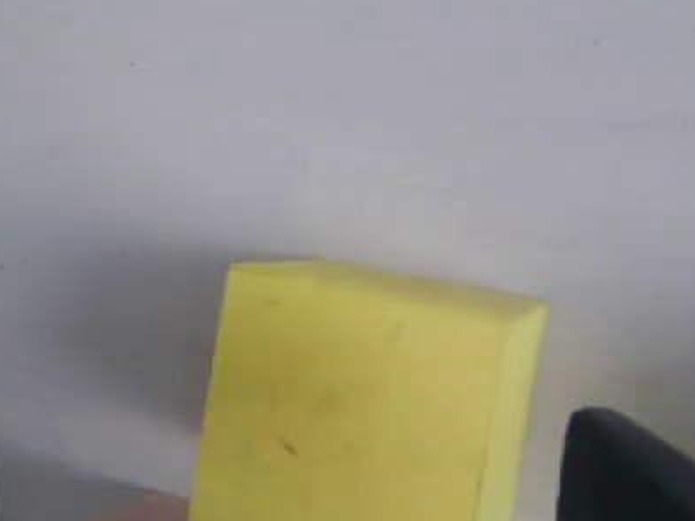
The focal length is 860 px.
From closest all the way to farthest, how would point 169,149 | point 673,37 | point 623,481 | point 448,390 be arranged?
point 623,481 < point 448,390 < point 673,37 < point 169,149

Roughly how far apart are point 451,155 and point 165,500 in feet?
0.420

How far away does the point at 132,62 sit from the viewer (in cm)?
25.9

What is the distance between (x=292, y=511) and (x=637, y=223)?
10.5 centimetres

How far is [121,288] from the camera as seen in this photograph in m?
0.262

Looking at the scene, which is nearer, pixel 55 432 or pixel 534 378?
pixel 534 378

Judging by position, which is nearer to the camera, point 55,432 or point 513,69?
point 513,69

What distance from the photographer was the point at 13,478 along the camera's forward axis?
0.276 m

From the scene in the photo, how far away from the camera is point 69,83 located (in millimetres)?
268

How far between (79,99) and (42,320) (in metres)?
0.072

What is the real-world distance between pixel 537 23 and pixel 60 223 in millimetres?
154

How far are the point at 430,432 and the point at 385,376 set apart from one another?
13 millimetres

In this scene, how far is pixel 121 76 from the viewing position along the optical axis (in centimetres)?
26.1

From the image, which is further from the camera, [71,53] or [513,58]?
[71,53]

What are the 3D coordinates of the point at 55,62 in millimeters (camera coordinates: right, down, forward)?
(-94, -64, 270)

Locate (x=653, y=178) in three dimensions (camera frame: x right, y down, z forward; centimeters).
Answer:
(7.1, -1.9, 21.1)

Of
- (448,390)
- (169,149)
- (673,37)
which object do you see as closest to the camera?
(448,390)

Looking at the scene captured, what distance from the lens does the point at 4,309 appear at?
0.277 m

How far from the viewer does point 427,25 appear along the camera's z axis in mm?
228

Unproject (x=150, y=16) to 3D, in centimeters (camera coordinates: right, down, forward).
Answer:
(-6.0, -7.4, 25.7)

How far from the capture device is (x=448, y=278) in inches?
8.94

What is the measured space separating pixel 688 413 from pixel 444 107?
0.093 meters

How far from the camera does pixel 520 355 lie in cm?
18.3
